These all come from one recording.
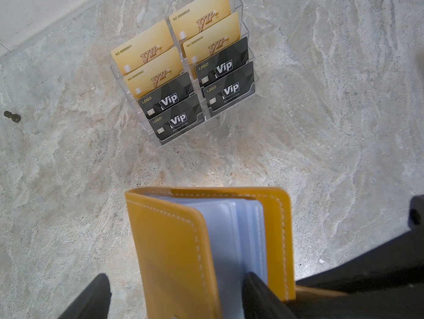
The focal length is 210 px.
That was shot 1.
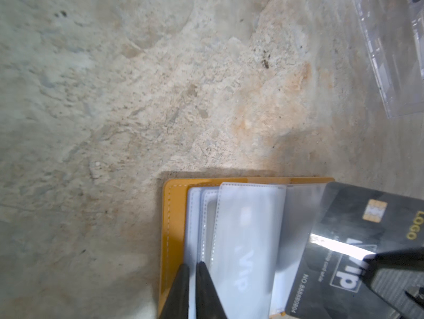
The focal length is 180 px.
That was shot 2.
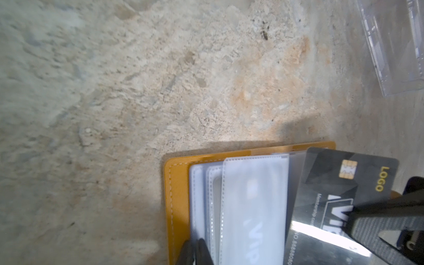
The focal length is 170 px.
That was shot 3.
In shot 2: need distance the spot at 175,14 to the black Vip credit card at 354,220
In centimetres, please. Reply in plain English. The spot at 175,14 and the black Vip credit card at 354,220 sit about 14.4 cm from each other.
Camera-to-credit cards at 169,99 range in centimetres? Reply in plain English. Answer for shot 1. From where the picture was taken, the credit cards at 169,99 are about 31.1 cm away.
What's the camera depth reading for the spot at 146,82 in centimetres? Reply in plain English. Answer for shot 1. The distance between the lens and the spot at 146,82 is 28.9 cm.
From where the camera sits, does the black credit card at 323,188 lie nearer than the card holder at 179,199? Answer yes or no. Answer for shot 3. No
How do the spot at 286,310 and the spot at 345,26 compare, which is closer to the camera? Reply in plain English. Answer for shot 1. Between the spot at 286,310 and the spot at 345,26, the lens is nearest to the spot at 286,310.
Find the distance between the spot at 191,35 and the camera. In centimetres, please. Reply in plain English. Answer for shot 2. The camera sees the spot at 191,35 at a depth of 9.4 cm.
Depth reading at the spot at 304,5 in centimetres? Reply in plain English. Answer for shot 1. Along the camera's viewing axis, the spot at 304,5 is 40.1 cm out.
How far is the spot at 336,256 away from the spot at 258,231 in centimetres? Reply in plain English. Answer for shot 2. A string stretched from the spot at 336,256 to the spot at 258,231 would measure 4.7 cm.
